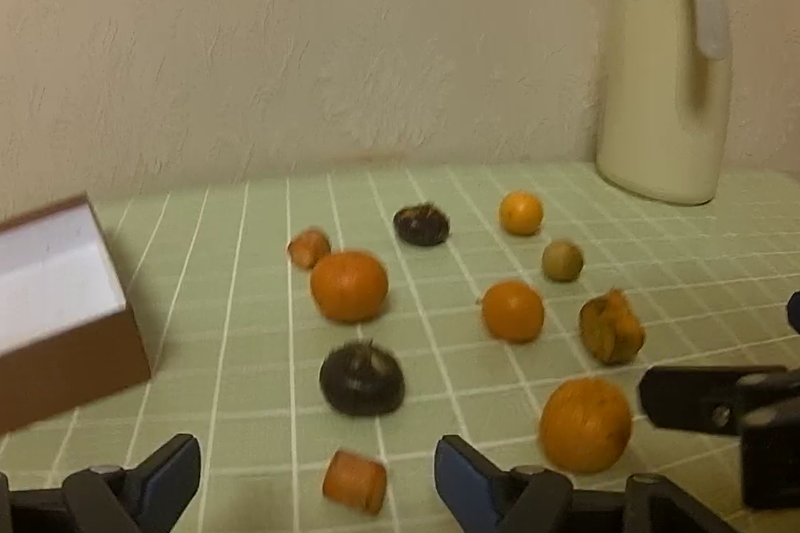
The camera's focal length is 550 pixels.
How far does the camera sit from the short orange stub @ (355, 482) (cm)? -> 19.6 cm
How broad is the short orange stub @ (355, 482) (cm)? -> 2.5 cm
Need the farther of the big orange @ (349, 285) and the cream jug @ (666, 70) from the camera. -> the cream jug
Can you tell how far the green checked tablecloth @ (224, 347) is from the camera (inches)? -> 11.8 in
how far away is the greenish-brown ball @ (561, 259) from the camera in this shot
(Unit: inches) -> 12.5 in
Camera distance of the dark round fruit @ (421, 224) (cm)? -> 36.9 cm
